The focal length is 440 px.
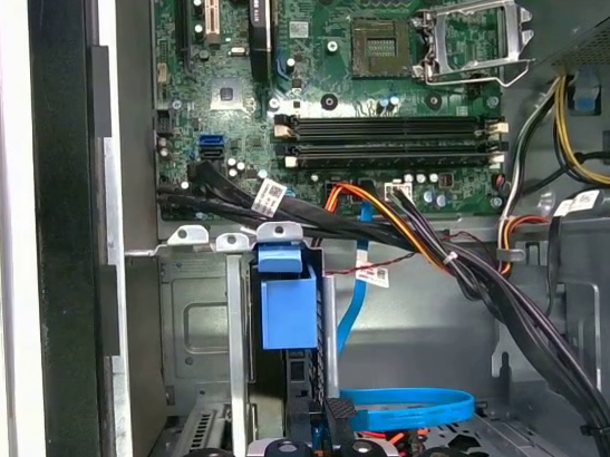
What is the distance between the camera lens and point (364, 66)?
12.50 inches

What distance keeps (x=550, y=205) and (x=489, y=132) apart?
79 millimetres

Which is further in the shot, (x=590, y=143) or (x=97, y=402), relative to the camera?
(x=590, y=143)

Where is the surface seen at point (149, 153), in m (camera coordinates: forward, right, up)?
(0.282, -0.099, 0.048)

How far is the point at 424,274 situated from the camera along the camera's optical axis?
13.22 inches

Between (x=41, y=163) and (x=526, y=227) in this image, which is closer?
(x=41, y=163)

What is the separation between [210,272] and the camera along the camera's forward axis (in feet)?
1.03

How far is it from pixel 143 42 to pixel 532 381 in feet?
1.11

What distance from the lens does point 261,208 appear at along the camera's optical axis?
0.24m

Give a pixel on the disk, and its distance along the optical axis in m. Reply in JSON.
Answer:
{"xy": [289, 301], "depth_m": 0.167}

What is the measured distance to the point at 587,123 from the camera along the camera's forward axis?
13.50 inches

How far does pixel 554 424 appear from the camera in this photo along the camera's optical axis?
27.5cm

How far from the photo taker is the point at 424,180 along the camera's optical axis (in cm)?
30.8

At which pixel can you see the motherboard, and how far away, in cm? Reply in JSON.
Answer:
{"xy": [380, 77], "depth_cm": 31.8}

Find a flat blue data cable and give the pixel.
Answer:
(409,418)

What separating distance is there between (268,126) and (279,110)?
0.044 ft

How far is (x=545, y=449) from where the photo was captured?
26.8cm

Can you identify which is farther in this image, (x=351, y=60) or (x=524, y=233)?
(x=351, y=60)

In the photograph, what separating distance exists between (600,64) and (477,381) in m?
0.24

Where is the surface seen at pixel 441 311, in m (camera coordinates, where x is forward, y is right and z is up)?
(0.335, 0.103, -0.063)
